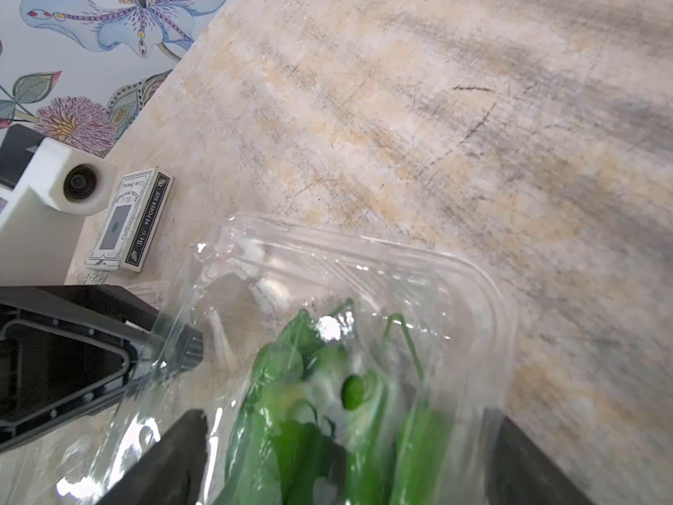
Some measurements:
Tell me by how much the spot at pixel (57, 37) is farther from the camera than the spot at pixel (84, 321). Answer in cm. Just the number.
24.6

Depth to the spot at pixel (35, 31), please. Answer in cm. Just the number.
39.5

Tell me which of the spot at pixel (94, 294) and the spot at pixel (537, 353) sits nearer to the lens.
spot at pixel (537, 353)

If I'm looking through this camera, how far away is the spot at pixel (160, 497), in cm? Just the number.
7.6

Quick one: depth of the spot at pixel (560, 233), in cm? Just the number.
14.1

